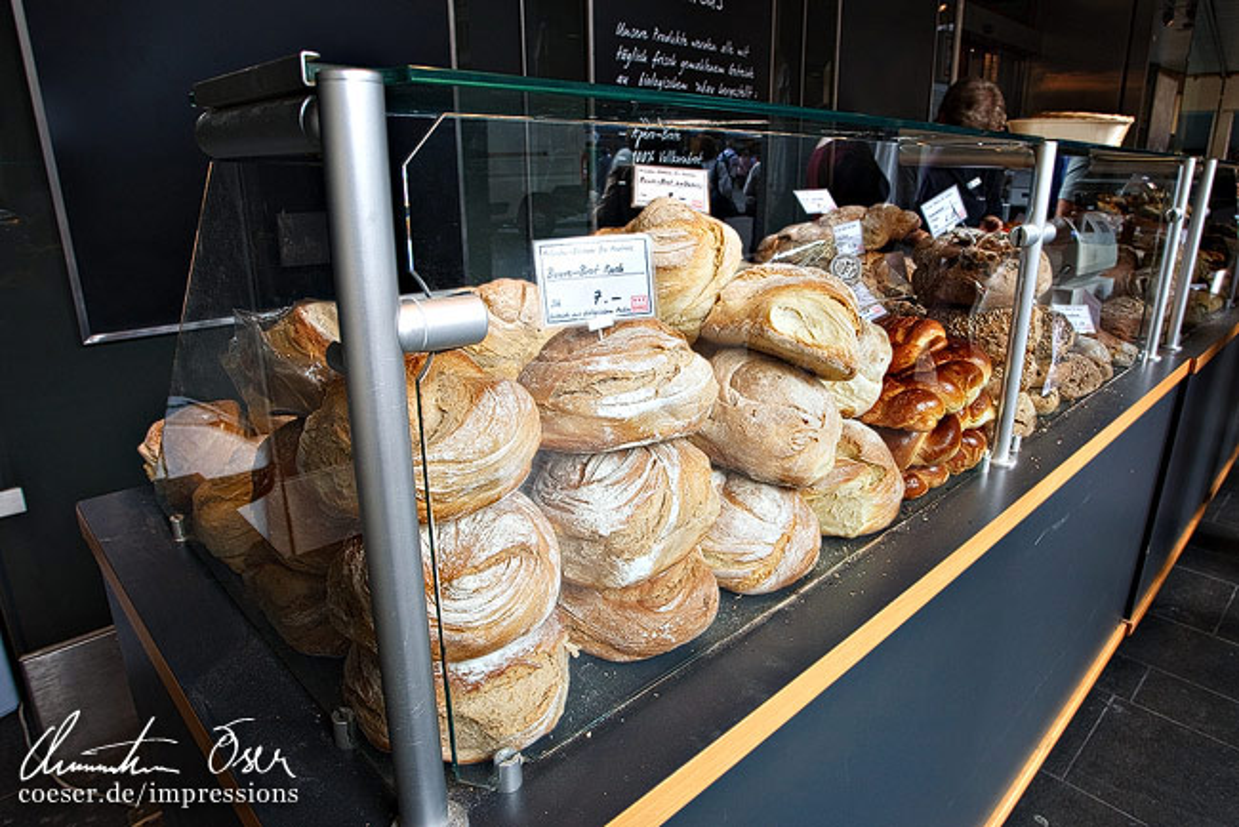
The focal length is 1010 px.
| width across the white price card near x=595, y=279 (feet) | 0.5 |
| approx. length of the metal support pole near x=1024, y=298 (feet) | 2.2 |
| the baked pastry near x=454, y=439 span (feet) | 0.9 |
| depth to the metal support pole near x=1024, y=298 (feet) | 7.0 |
